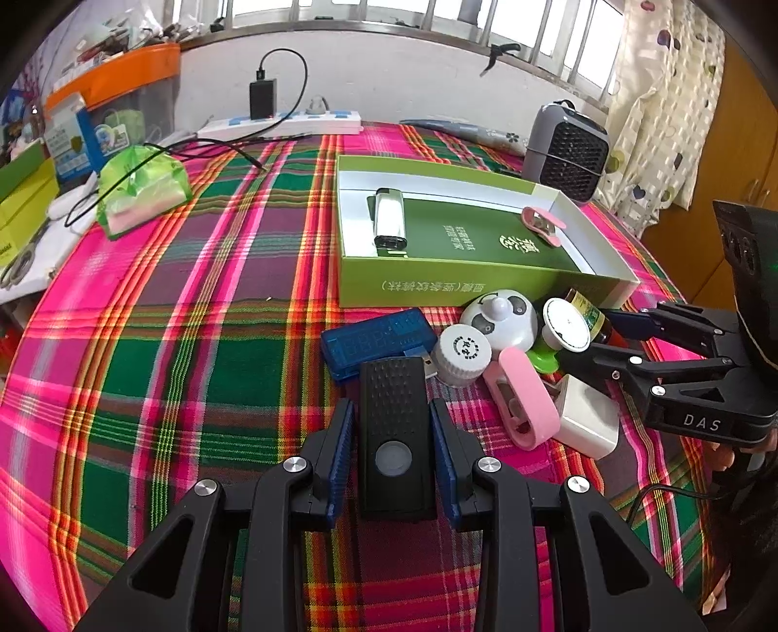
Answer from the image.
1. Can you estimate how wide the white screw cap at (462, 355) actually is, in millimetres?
26 millimetres
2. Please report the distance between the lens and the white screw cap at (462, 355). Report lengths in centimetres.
13.3 centimetres
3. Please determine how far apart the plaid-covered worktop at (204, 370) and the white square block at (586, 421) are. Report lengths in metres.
0.188 metres
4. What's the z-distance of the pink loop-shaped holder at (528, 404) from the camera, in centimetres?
11.7 centimetres
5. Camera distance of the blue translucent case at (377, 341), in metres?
0.135 metres
